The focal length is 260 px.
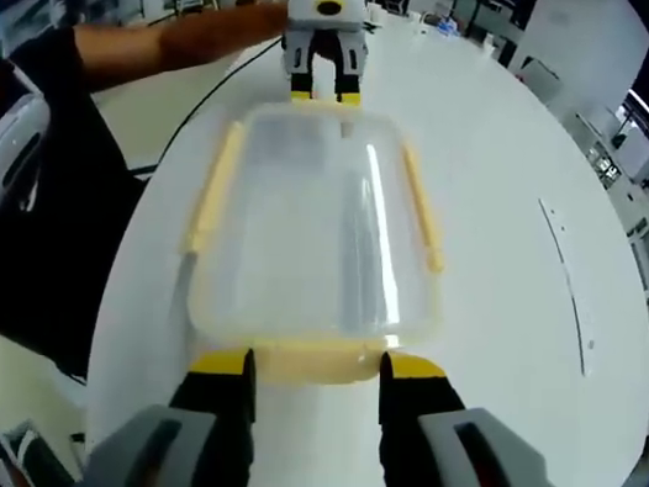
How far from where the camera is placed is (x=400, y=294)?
0.724 feet

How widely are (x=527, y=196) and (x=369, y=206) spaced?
0.299 meters

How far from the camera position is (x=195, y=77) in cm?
201.0

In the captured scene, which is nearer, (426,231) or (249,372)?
(249,372)

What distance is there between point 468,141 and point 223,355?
0.455 metres

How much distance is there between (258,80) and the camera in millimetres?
385

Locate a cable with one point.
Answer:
(189, 116)

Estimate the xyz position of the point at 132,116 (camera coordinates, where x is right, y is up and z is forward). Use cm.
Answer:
(-166.1, 111.1, 160.9)

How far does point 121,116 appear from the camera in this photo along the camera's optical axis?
63.37 inches

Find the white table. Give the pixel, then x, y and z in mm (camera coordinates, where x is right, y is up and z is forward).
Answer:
(499, 311), at (184, -71, 222)

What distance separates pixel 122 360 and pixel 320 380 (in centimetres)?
17.4

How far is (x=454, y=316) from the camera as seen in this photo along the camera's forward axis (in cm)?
21.5

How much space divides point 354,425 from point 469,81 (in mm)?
834

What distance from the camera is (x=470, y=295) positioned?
228 mm

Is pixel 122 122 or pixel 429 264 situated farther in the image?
pixel 122 122

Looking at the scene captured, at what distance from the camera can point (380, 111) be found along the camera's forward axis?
370 millimetres

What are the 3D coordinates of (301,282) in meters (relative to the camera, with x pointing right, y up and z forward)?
(-0.019, -0.033, 0.215)

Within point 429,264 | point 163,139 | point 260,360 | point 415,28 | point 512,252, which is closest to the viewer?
point 260,360

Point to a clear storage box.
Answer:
(312,237)

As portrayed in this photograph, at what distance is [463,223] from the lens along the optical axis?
0.895 ft
